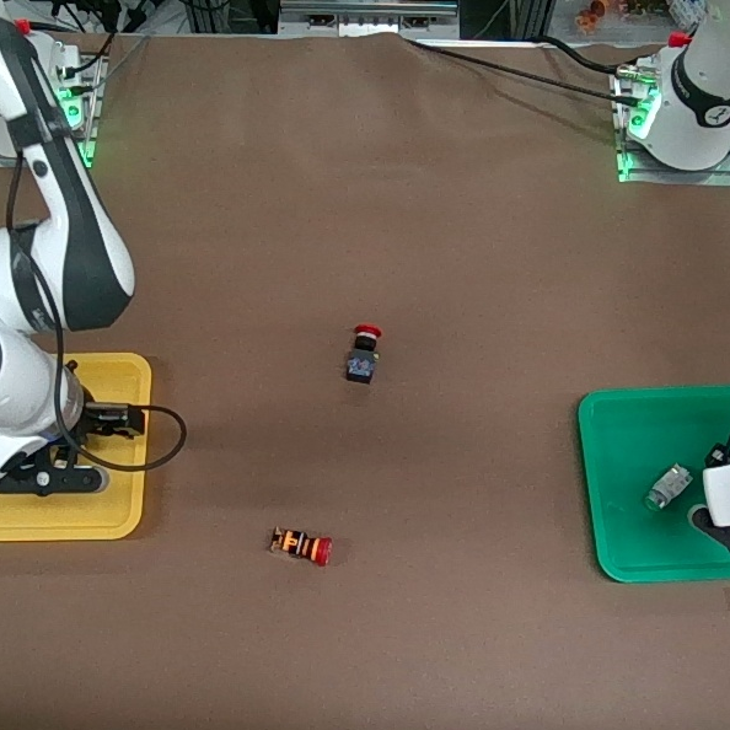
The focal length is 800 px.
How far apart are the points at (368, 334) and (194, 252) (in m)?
0.298
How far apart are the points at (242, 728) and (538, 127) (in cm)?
99.7
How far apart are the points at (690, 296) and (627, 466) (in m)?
0.287
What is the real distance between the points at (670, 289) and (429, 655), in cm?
64.0
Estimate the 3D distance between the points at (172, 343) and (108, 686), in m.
0.477
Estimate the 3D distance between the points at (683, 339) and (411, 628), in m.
0.574
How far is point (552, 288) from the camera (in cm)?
118.6
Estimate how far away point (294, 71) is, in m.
1.296
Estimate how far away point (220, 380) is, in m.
1.140
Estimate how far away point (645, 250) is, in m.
1.205
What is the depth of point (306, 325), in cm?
116.6
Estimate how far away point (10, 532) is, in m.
1.050
